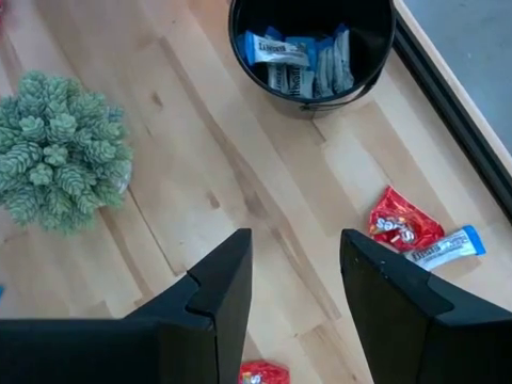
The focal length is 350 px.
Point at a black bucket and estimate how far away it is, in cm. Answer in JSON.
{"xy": [303, 17], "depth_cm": 39.3}
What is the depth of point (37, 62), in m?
0.439
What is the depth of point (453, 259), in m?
0.384
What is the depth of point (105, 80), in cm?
43.1
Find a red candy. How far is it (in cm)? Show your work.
Pixel: (403, 227)
Edge pixels: (375, 207), (426, 247)
Size in the image = √((426 − 375)² + (247 − 207)²) = 65 px
Physical size ≈ 7.0 cm
Distance = focal length × physical size / size in the image = 350 × 7.0 / 65 = 37.7 cm
